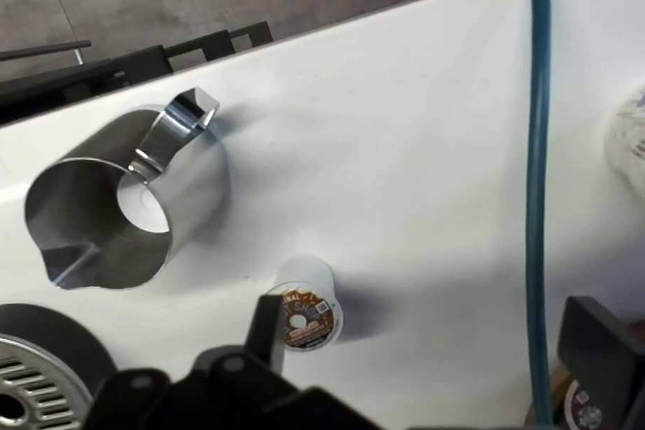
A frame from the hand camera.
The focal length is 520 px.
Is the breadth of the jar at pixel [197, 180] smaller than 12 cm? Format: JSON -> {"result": true}
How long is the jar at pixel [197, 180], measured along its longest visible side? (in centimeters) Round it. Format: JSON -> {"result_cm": 11}
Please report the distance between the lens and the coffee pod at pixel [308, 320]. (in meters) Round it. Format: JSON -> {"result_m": 0.29}
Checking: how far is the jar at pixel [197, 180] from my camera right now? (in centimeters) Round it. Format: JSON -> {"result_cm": 26}
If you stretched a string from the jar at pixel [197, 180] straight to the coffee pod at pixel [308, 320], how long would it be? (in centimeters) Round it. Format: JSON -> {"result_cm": 10}
